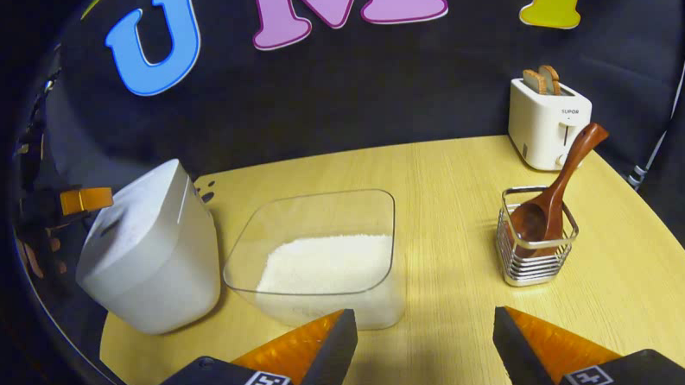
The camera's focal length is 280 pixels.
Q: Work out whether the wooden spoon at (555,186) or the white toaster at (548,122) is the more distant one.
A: The white toaster is the farther one.
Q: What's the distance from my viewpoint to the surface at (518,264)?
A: 25.2 cm, roughly.
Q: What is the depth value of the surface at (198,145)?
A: Somewhere near 67.9 cm.
